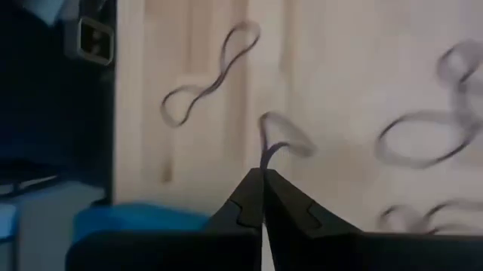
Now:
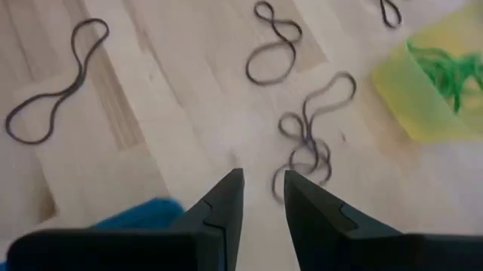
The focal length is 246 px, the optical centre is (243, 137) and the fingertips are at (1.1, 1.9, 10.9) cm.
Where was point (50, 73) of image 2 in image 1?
[200, 70]
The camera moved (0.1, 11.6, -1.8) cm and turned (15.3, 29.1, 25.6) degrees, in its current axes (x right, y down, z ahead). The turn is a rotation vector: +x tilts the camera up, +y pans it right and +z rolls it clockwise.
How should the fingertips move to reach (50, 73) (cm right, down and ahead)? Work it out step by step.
Match in image 1: (200, 70)
Lens distortion: small
Corrected for the turn = (200, 70) rotated by (-15.3, -29.1, -25.6) degrees = (33, 192)
Shift in y = 192 - 73 = 119 px
Pixels from centre = 192 - 137 = 55 px
Depth = (focal length * move down - pixels from centre * move ahead) / shift = (246 * 11.6 - 55 * (-1.8)) / 119 = (2853.6 - (-99)) / 119 = 2952.6 / 119 = 24.8 cm
Right of the camera: about -19.7 cm
Down from the camera: about -6.6 cm
From the fingertips = (right, down, depth) - fingertips = (-19.7, -6.6, 24.8) - (1.1, 1.9, 10.9) = (-20.8, -8.5, 13.9) cm
Would closing now pinch that exact spot? no
